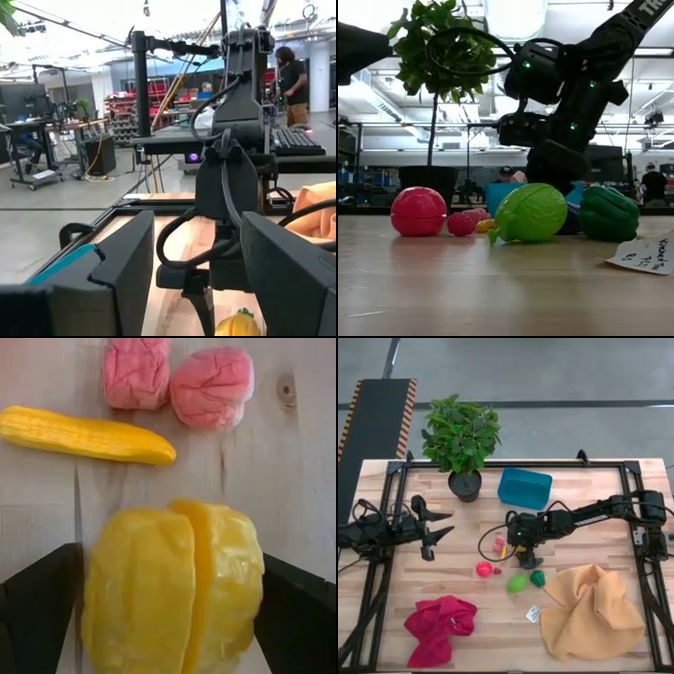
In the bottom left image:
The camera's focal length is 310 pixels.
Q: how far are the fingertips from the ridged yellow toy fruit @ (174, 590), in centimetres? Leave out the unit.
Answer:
3.4
